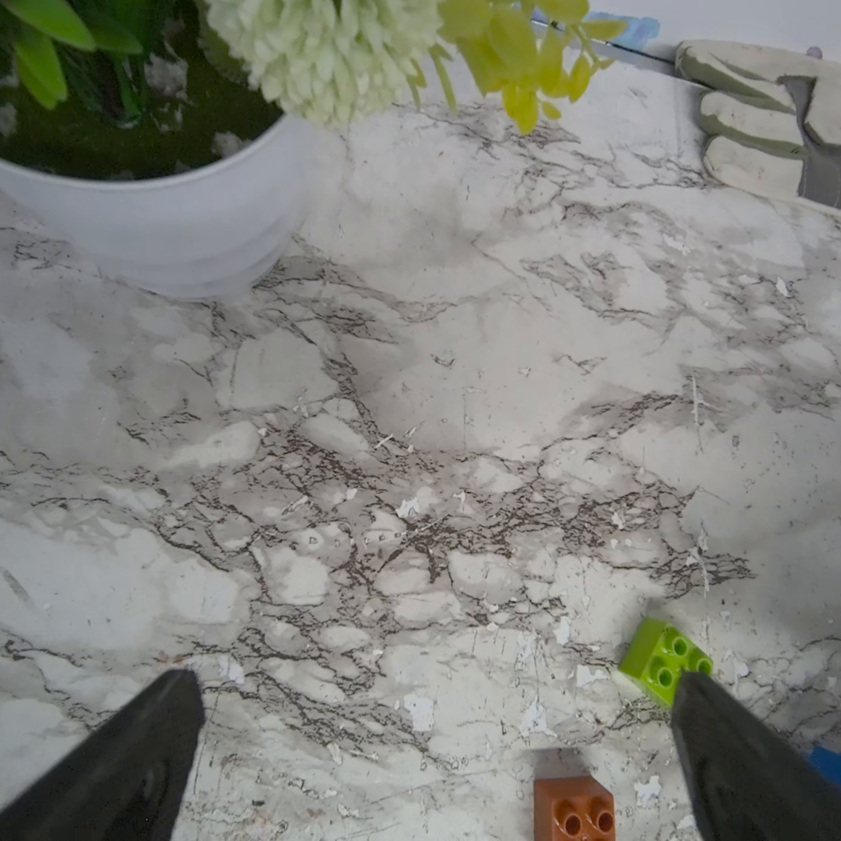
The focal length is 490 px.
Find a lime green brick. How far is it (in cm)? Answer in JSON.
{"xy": [660, 652], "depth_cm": 24.3}
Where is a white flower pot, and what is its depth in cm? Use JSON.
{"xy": [188, 234], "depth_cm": 16.3}
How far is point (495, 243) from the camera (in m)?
0.291
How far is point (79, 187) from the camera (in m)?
0.132
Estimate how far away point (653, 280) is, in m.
0.309
